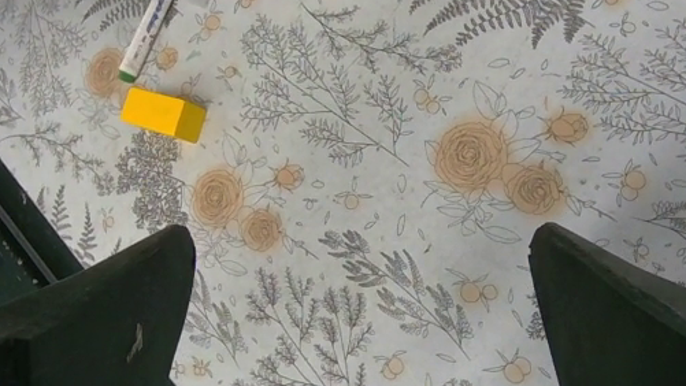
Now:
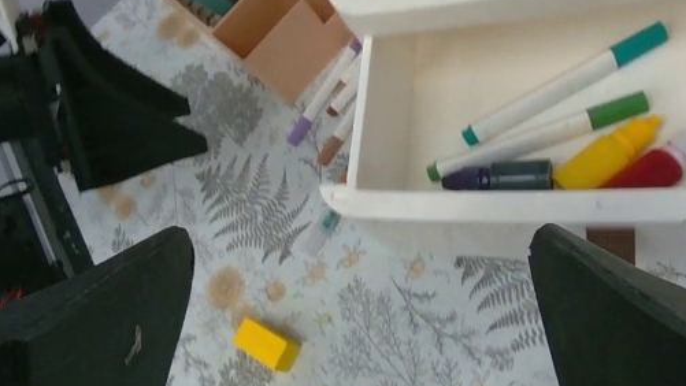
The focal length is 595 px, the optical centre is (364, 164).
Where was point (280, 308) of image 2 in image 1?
[174, 76]
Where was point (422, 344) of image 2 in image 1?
[349, 67]
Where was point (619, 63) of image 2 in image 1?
out of view
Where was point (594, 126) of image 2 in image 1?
out of view
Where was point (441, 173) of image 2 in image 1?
out of view
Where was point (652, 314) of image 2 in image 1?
on the gripper
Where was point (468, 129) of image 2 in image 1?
out of view
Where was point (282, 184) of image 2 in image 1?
out of view
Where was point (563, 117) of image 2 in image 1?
out of view
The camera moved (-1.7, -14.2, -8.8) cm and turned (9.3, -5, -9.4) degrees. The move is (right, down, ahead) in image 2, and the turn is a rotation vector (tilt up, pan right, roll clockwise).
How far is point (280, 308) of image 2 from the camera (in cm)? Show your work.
In image 1: (174, 76)
Lens distortion: small
Without the rotation = (174, 76) rotated by (-9.3, 5, 9.4) degrees = (240, 149)
Parallax in y = 149 - 308 = -159 px
Pixels from centre = 149 - 164 = -15 px
Depth = (focal length * move down - pixels from centre * move ahead) / parallax = (595 * (-14.2) - (-15) * (-8.8)) / (-159) = (-8449 - 132) / (-159) = -8581 / (-159) = 54.0 cm
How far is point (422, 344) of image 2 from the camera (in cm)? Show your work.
In image 1: (349, 67)
Lens distortion: small
Without the rotation = (349, 67) rotated by (-9.3, 5, 9.4) degrees = (409, 167)
Parallax in y = 167 - 344 = -177 px
Pixels from centre = 167 - 164 = 3 px
Depth = (focal length * move down - pixels from centre * move ahead) / parallax = (595 * (-14.2) - 3 * (-8.8)) / (-177) = (-8449 - (-26.4)) / (-177) = -8422.6 / (-177) = 47.6 cm
